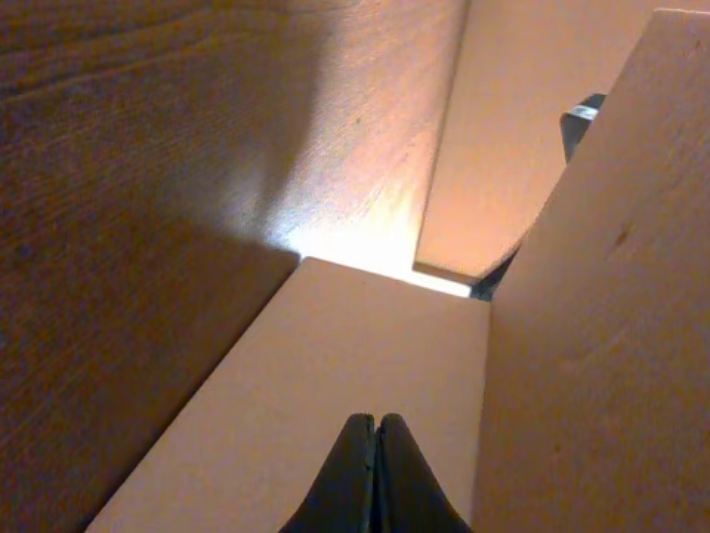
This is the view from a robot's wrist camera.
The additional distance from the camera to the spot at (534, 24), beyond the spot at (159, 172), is 662 millimetres.
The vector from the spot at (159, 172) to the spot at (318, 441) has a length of 92 millimetres.
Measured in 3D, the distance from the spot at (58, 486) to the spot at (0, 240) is 65 millimetres.
